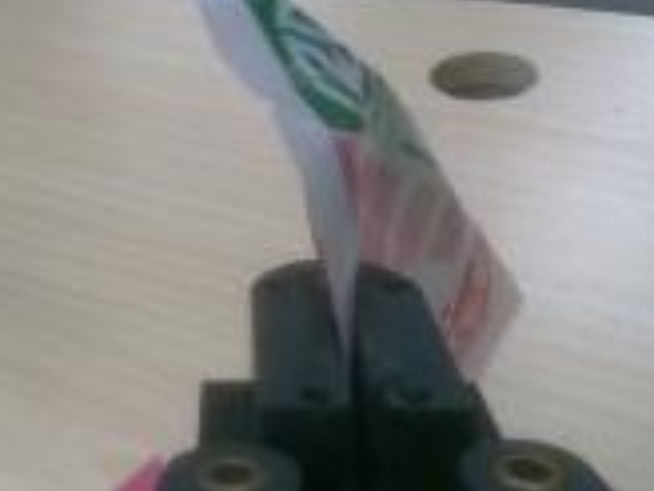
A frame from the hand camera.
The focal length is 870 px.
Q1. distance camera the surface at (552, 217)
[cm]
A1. 33.2 cm or so.

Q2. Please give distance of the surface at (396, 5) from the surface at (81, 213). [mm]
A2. Close to 233 mm.

